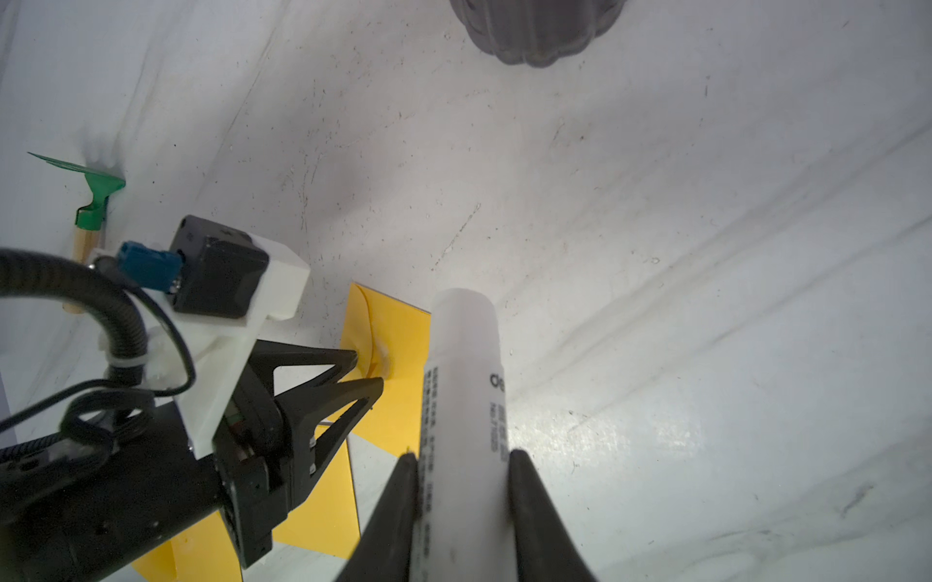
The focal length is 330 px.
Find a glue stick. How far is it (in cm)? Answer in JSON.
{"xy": [464, 530], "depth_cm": 6.8}
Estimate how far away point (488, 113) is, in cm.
20.8
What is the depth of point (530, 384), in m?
0.213
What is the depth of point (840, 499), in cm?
16.5
